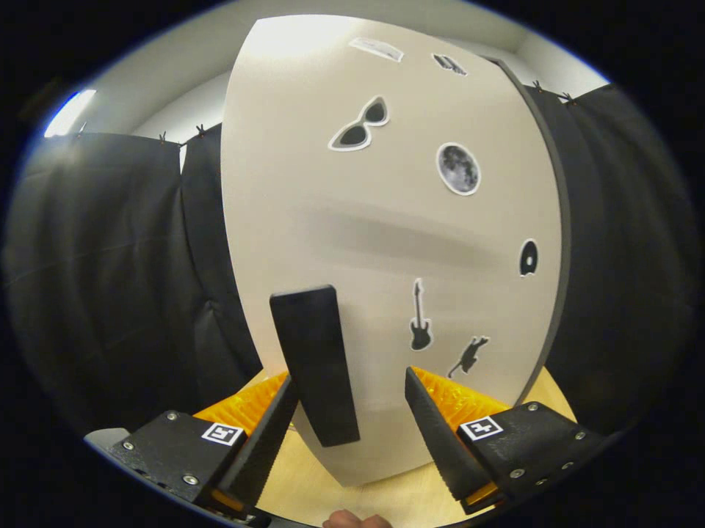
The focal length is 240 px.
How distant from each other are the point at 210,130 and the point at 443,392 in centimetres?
140.4

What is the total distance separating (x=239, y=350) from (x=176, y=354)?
0.305 metres

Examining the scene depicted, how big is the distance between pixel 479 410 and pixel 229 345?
1.100 meters

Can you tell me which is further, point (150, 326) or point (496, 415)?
point (150, 326)

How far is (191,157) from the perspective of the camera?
2.956 feet

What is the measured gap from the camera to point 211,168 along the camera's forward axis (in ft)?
2.909

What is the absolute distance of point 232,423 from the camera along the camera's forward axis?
0.074 meters

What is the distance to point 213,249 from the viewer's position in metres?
0.909

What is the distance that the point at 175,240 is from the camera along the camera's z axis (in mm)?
867

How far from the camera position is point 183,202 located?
914 mm

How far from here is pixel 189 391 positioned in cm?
75.6

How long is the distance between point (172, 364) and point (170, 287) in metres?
0.393

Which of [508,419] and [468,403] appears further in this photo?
[468,403]

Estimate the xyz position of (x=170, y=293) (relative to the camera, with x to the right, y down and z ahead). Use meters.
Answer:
(-0.784, 0.136, 0.811)

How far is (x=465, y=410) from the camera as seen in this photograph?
0.277ft

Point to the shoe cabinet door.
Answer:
[388, 221]

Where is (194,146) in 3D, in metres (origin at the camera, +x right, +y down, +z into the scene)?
(-0.813, -0.714, 0.899)

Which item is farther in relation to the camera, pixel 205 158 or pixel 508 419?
pixel 205 158
